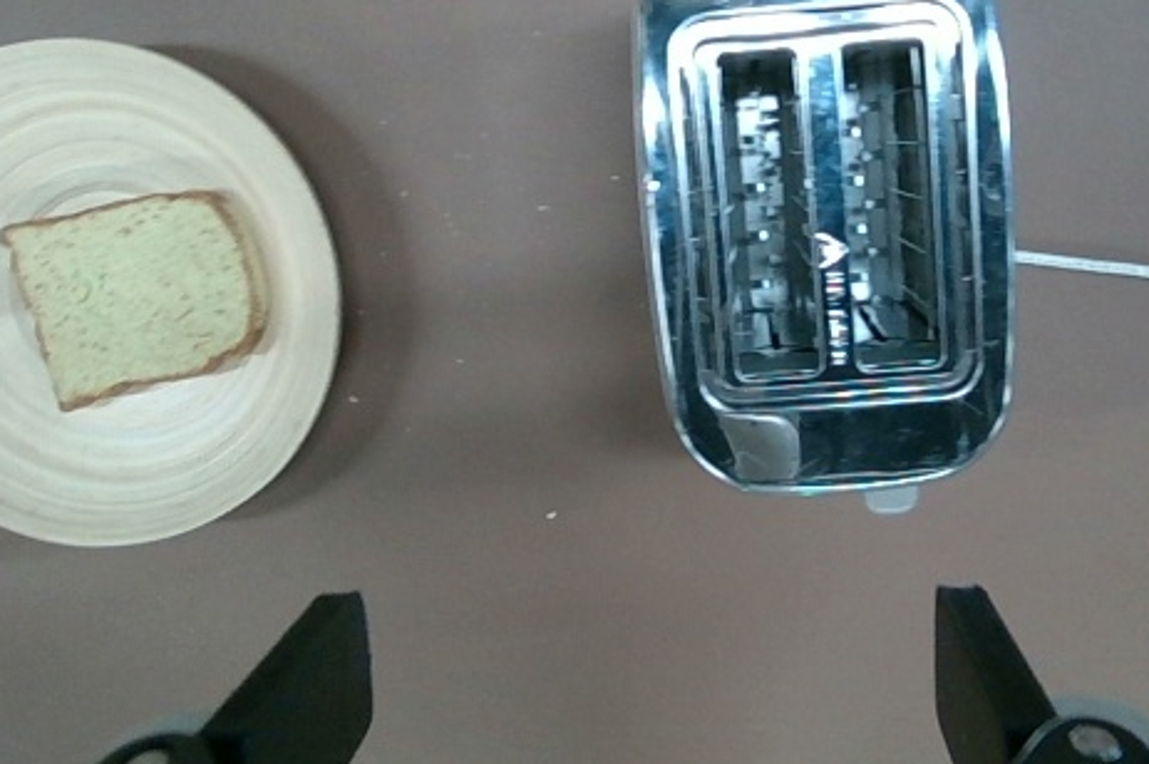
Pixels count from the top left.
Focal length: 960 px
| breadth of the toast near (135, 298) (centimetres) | 14 |
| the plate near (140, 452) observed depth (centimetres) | 59 |
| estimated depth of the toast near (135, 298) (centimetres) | 58 |
